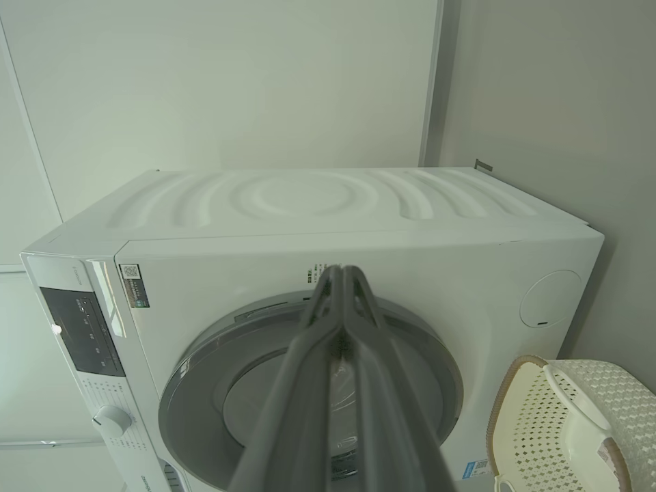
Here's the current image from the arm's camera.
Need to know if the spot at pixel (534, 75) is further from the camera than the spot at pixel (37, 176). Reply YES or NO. NO
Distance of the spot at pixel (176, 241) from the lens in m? 0.417
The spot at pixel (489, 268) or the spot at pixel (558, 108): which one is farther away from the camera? spot at pixel (558, 108)
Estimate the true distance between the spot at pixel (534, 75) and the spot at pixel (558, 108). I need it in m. 0.094
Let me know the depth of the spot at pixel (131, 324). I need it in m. 0.408
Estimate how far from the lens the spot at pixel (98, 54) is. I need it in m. 0.893
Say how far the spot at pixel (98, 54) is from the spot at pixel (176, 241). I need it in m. 0.788
